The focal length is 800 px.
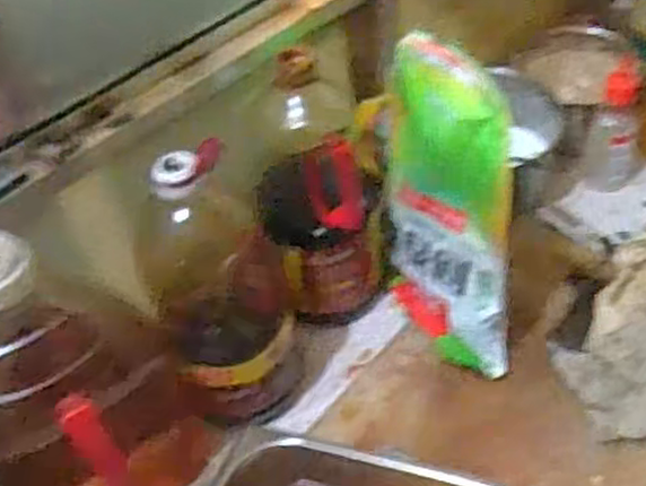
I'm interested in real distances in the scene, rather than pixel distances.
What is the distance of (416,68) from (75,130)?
0.289 meters

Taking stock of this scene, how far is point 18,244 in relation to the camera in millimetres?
520

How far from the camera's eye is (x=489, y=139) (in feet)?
2.037

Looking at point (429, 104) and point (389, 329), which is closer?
point (429, 104)

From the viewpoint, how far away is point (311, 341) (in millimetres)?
792

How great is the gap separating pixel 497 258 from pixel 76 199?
34.2 centimetres

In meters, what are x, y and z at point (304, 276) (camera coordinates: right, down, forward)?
(-0.017, 0.031, 0.760)

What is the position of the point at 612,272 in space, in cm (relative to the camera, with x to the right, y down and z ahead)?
(28.7, 3.0, 77.8)

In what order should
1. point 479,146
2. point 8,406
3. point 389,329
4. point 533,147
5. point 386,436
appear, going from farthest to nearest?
point 533,147
point 389,329
point 386,436
point 479,146
point 8,406

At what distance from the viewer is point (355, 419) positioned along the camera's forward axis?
0.734 m

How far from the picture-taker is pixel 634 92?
2.754 ft

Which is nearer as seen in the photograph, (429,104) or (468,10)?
(429,104)

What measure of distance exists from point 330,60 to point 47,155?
308 mm

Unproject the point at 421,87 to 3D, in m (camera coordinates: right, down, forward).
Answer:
(0.087, -0.137, 0.695)

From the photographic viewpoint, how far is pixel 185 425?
2.221 feet

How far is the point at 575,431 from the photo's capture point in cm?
68.1

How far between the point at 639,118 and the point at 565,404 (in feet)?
1.191

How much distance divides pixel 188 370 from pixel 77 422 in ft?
0.445

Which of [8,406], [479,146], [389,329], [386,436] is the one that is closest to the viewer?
[8,406]

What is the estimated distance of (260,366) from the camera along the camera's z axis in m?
0.696

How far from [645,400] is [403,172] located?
294 millimetres

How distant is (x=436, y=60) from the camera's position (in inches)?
25.88

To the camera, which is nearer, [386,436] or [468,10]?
[386,436]
